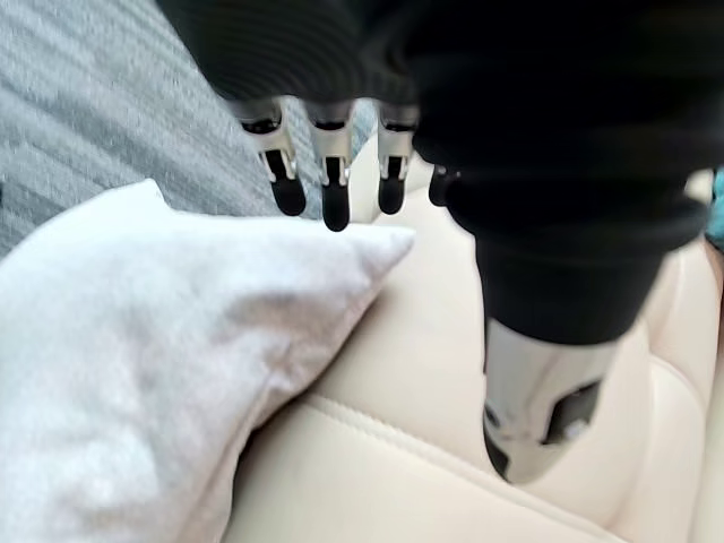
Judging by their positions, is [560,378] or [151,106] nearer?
[560,378]

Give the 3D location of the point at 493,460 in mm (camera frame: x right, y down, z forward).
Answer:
(34, 51, 96)

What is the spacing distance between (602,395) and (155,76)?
0.615 meters

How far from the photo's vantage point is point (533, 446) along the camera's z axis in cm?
8.3

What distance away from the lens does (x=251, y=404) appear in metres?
0.203

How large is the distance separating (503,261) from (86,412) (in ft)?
0.691

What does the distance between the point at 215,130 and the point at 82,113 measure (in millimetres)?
148

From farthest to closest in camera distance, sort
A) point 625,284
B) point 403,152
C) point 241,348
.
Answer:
1. point 241,348
2. point 403,152
3. point 625,284

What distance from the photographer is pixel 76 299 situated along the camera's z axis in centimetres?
19.6

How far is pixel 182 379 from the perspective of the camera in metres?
0.187

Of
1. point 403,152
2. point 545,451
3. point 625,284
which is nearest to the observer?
point 625,284

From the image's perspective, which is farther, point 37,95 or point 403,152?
point 37,95

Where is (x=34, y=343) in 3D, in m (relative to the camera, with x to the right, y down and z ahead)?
(-0.181, 0.034, 0.183)

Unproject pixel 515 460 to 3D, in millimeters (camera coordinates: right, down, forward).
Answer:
(37, 47, 89)

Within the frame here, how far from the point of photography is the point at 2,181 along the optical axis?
1.146ft

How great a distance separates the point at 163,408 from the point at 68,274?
4.07 inches

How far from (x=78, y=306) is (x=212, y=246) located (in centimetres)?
7.8

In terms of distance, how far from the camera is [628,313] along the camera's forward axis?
6.2cm

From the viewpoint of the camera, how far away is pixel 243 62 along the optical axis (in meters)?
0.074

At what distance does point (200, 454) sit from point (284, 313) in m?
0.087

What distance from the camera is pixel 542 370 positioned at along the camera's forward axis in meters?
0.069

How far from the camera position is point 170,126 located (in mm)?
452

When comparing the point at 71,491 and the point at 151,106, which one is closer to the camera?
the point at 71,491
